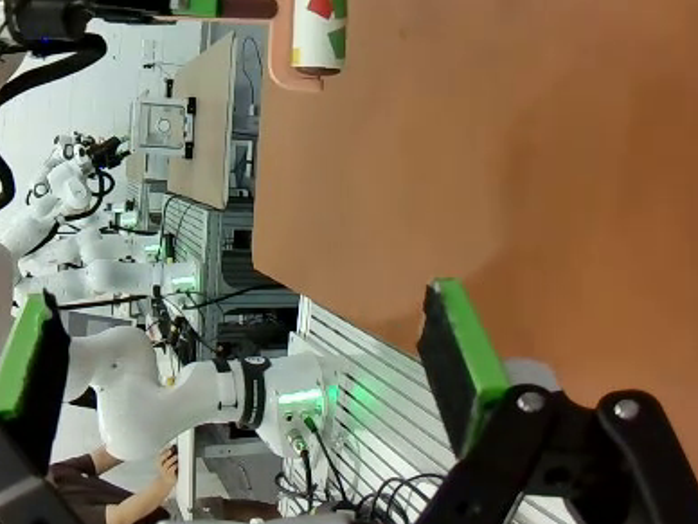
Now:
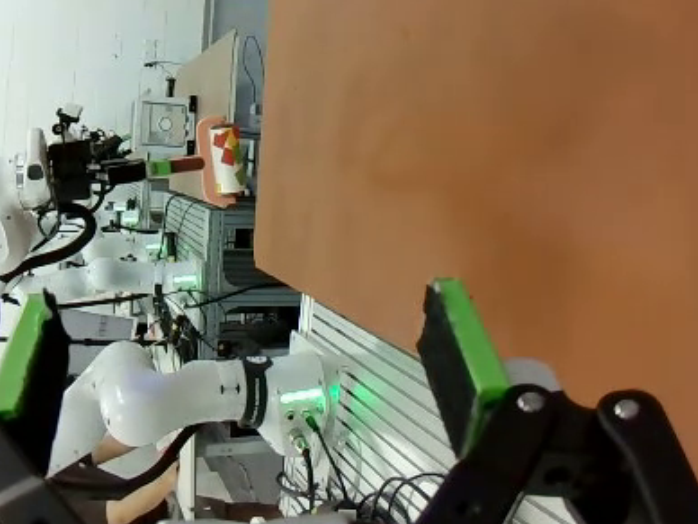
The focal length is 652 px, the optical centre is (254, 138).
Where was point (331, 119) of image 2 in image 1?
[329, 121]
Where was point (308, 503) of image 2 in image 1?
[307, 504]
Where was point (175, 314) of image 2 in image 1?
[173, 315]
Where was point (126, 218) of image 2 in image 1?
[125, 219]
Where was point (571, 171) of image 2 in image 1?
[567, 174]
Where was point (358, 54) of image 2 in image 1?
[356, 56]
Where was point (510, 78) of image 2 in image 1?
[506, 80]
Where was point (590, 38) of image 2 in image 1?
[587, 41]
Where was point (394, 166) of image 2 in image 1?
[392, 168]
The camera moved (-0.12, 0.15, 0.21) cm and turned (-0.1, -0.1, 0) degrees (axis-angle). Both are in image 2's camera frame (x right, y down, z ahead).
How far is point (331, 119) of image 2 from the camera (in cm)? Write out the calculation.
Match in image 1: (329, 121)
Lens distortion: small
Without the rotation = (329, 121) rotated by (0.1, 0.1, 0) degrees = (330, 120)
Disparity in x = 330 - 331 = -1 px, too small to triangulate
Estimated depth: about 98.5 cm
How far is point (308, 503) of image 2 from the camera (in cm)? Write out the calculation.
Match in image 1: (307, 504)
Lens distortion: too large to triangulate
Estimated depth: about 94.1 cm
